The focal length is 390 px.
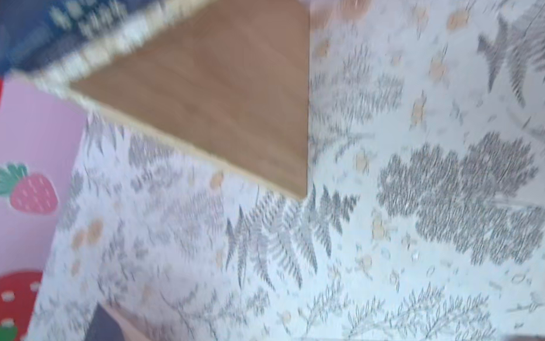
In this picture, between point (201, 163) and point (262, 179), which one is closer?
point (262, 179)

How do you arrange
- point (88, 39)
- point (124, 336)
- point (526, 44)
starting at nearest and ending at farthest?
point (88, 39), point (526, 44), point (124, 336)

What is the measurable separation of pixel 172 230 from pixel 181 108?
0.775ft

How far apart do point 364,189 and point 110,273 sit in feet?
1.20

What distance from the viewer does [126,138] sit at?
61.8 centimetres

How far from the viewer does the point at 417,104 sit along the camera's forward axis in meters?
0.32

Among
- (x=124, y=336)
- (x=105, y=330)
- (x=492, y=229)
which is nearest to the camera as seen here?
(x=492, y=229)

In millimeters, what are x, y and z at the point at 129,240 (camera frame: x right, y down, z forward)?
(-172, 84, 537)

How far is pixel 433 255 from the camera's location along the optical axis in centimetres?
26.8

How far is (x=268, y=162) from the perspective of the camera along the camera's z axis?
1.100ft

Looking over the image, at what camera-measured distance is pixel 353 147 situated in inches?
13.68

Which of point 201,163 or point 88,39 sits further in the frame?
point 201,163

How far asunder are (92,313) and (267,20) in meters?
0.40

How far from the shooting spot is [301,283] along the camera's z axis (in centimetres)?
34.1

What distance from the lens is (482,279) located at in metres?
0.24

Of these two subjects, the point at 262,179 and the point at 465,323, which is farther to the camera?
the point at 262,179

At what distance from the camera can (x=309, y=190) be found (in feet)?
1.20

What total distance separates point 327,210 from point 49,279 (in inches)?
19.05

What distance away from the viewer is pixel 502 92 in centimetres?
27.0

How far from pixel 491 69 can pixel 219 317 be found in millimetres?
322

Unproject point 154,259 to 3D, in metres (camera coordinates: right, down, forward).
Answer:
(-0.131, 0.099, 0.491)

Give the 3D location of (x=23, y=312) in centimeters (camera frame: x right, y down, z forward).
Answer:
(-37.9, 21.2, 69.8)

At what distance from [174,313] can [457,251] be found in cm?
30.9
